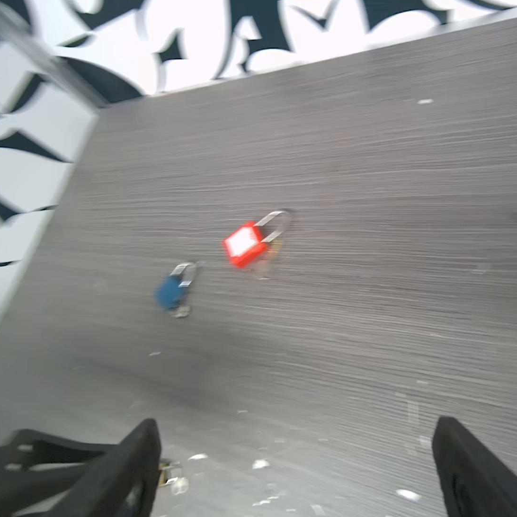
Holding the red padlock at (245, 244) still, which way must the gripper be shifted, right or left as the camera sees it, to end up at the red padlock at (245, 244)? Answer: left
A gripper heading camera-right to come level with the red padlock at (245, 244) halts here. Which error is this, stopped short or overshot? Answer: overshot
